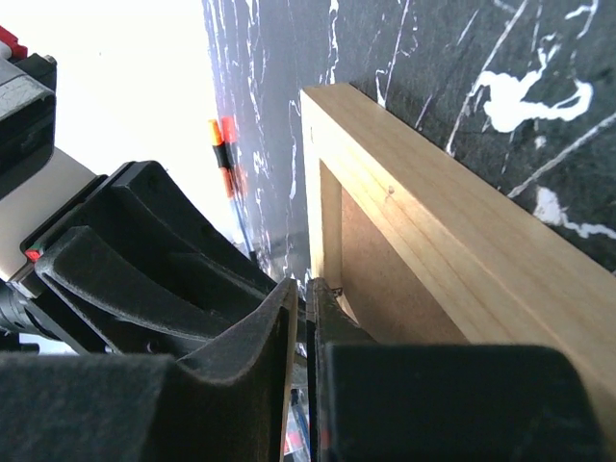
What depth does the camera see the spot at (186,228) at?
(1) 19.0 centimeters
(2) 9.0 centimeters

1

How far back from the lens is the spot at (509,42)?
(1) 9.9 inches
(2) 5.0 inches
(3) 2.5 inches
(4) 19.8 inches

3

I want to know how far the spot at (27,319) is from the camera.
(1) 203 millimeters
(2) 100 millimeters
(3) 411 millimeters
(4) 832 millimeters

1

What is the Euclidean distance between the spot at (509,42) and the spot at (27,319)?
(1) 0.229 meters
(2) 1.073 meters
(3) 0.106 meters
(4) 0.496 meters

1

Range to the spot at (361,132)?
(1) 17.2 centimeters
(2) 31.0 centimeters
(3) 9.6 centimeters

3

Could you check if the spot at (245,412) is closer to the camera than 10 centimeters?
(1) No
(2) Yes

2

